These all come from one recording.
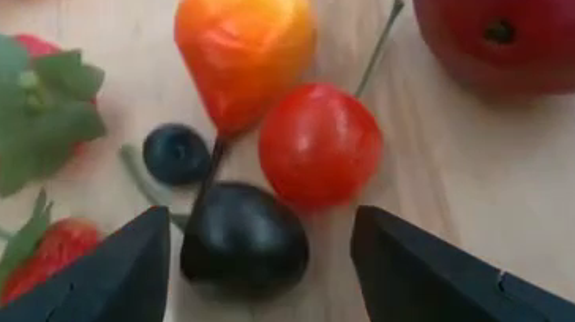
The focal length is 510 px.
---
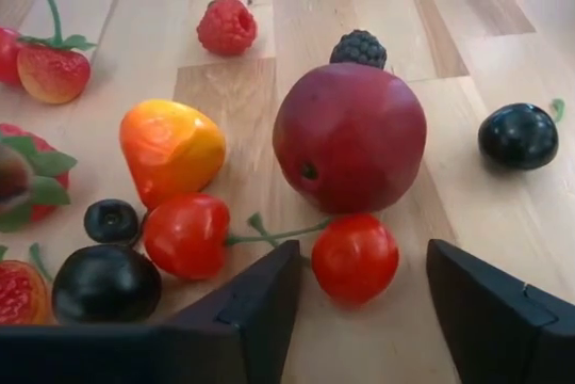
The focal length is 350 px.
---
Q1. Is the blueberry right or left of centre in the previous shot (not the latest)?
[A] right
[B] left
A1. B

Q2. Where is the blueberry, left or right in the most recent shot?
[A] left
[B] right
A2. A

